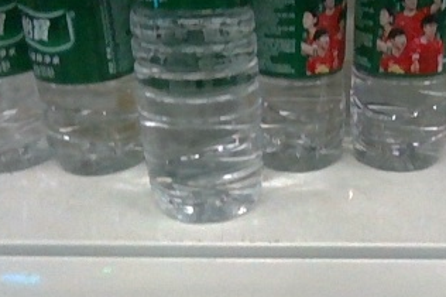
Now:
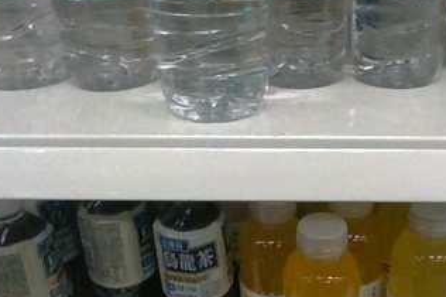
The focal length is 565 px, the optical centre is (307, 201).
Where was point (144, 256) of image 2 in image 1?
out of view
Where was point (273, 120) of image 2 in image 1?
[267, 220]
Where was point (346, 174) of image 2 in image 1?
[345, 285]
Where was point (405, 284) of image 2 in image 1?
out of view
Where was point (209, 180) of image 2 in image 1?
[201, 291]
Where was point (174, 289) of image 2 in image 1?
out of view
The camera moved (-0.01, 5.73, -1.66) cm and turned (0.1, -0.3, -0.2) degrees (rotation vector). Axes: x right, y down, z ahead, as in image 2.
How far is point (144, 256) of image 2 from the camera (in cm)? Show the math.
Same point in image 1: out of view, so can't triangulate
Depth by eye ≈ 51.0 cm
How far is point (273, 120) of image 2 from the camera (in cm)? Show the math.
Same point in image 1: (267, 220)
Lens distortion: small
With the camera's turn undone = (267, 220) rotated by (-0.1, 0.3, 0.2) degrees = (270, 221)
Disparity in y = 221 − 120 = 101 px
Pixels from centre = 221 − 201 = 20 px
Depth = (focal length × move down − pixels from centre × move ahead) ÷ disparity = (565 × 5.73 − 20 × (-1.66)) ÷ 101 = (3237.45 − (-33.2)) ÷ 101 = 3270.65 ÷ 101 = 32.4 cm
